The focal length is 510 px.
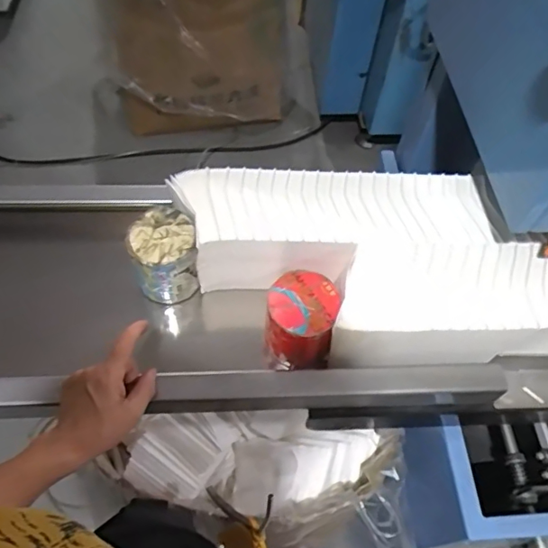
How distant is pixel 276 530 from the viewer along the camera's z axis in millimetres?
733

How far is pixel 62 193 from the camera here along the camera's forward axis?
671 millimetres

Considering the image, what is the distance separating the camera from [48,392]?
1.770 ft

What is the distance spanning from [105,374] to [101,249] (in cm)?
32.9

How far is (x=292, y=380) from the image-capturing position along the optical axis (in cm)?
56.7

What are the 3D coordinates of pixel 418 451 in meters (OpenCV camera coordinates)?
(0.229, 0.281, 0.820)

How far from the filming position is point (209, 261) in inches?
24.37

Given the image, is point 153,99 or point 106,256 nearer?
point 106,256

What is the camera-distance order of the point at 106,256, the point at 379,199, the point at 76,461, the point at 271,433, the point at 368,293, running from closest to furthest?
the point at 76,461
the point at 368,293
the point at 379,199
the point at 106,256
the point at 271,433

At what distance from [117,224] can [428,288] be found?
1.456 ft

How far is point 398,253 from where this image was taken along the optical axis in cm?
60.0

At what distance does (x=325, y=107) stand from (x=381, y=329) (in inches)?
64.75

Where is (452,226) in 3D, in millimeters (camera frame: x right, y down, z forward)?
(215, -57, 621)

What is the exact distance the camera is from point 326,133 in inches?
83.32

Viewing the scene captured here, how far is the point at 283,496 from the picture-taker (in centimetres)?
80.5

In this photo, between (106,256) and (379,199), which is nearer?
(379,199)

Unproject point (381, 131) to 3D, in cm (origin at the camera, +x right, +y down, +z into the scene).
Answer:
(39.3, -52.3, 187.2)

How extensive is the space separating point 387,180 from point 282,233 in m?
0.166

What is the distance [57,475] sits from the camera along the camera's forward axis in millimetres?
469

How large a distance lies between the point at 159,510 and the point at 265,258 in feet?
0.970

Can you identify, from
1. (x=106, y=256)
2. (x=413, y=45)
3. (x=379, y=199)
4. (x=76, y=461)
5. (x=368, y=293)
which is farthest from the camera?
(x=413, y=45)

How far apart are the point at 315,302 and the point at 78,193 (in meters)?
0.354

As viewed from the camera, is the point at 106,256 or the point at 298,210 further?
the point at 106,256
